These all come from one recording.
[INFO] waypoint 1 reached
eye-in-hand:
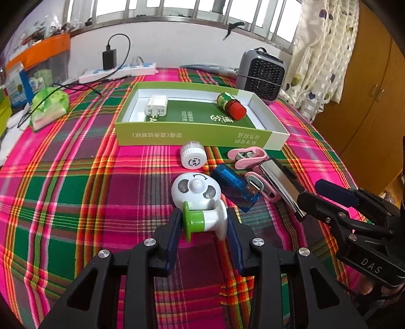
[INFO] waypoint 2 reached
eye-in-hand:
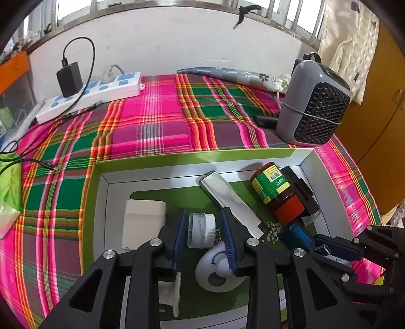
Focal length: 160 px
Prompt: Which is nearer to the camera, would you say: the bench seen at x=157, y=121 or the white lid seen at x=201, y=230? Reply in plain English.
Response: The white lid sits closer.

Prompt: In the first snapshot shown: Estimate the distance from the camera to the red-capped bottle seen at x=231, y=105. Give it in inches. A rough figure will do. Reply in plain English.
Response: It's 10 inches away.

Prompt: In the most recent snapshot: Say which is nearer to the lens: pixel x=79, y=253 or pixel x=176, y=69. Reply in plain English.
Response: Pixel x=79, y=253 is nearer.

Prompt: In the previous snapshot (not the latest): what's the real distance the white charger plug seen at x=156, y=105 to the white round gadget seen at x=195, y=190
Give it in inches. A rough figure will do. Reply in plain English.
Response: I'd say 6 inches.

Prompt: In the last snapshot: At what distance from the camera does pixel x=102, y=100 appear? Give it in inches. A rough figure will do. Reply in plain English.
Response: It's about 9 inches away.

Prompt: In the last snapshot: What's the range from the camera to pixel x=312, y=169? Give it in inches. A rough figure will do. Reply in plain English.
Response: Pixel x=312, y=169 sits about 6 inches away.

